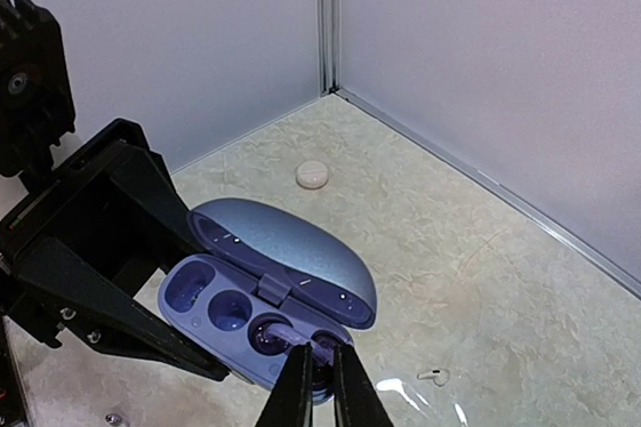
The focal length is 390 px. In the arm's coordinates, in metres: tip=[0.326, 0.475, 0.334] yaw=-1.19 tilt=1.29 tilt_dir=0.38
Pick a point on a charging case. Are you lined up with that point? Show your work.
Charging case: at (323, 275)
Going straight down, the gripper lands at: (321, 364)
Gap right in the image ≈ 0.002 m
Gap up in the image ≈ 0.018 m
Image right, in the arm's axes = (cos(yaw), sin(yaw)) = (cos(-1.19), sin(-1.19)) = (0.372, -0.928)
Image up, in the arm's axes = (-sin(yaw), cos(yaw)) = (0.928, 0.372)
Move = gap right * image right + gap up * image up = 0.002 * (0.372, -0.928) + 0.018 * (0.928, 0.372) = (0.017, 0.005) m
Target = tip + move = (0.326, 0.475) + (0.017, 0.005) = (0.343, 0.480) m
Length of the move = sqrt(0.017^2 + 0.005^2) = 0.018 m
Lined up (within 0.02 m)? 0.018 < 0.02, so yes
